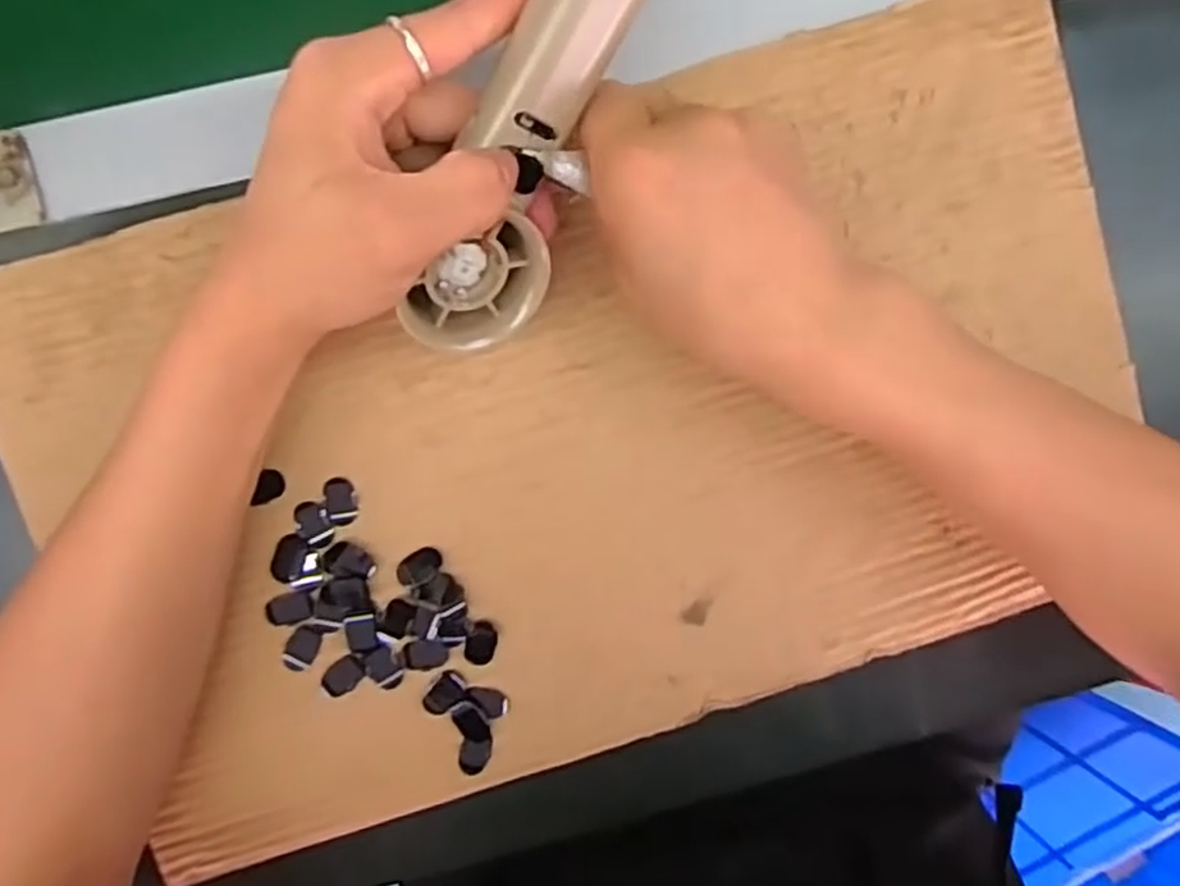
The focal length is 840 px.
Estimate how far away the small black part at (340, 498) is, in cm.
35.3
